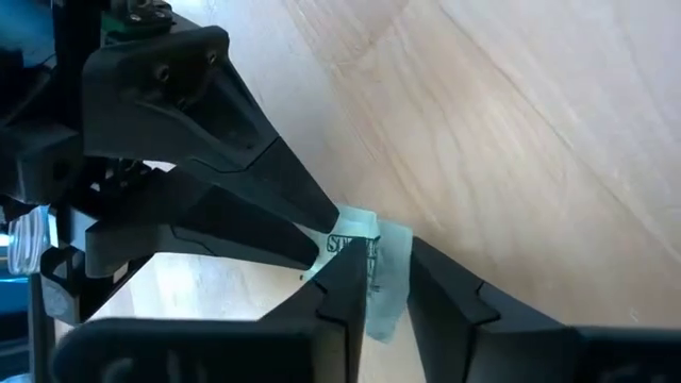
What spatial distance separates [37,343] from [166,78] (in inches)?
18.93

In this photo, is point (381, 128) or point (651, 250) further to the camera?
point (381, 128)

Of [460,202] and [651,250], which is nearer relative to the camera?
[651,250]

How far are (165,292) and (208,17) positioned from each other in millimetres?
182

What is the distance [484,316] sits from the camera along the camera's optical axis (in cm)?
6.0

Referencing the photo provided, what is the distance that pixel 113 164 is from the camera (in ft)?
0.432

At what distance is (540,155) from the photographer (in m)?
0.094

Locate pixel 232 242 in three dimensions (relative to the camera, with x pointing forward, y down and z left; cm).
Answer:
(13.1, 1.8, 4.2)

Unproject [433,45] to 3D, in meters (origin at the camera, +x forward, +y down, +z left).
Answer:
(0.117, -0.051, -0.031)

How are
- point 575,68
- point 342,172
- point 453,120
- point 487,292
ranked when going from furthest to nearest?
1. point 342,172
2. point 453,120
3. point 575,68
4. point 487,292

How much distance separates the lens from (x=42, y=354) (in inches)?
15.70

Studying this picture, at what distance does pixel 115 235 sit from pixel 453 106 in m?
0.129

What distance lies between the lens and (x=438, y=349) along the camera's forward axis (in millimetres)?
73

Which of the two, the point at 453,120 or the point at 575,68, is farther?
the point at 453,120

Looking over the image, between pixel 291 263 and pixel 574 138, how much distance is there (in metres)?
0.102

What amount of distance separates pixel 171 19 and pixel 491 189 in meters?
0.118

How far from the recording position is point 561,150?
9.1 cm

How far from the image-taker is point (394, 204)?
12.3 cm

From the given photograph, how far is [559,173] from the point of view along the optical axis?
91mm

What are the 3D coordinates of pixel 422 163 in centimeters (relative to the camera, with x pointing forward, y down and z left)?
(11.6, -1.1, -2.7)

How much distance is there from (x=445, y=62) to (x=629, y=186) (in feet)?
0.209

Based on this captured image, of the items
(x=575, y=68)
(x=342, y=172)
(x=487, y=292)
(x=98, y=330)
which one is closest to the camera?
(x=98, y=330)

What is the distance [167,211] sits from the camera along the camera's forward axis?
0.436ft
